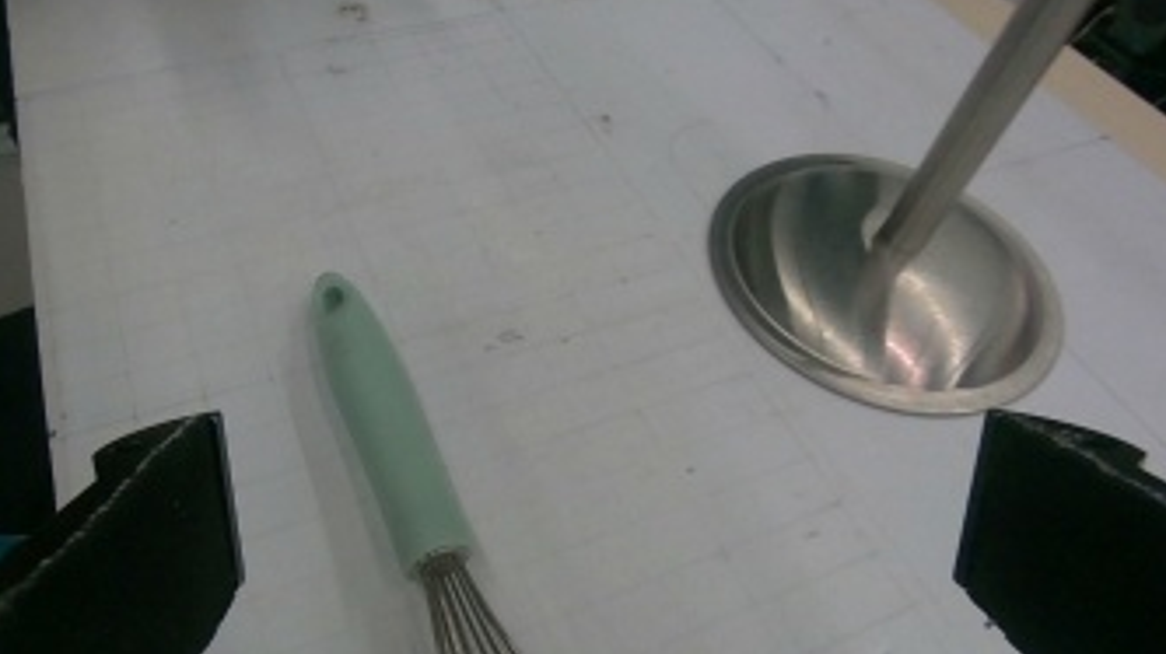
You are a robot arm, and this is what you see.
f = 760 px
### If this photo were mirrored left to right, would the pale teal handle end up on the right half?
yes

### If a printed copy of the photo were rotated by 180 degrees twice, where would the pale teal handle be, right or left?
left

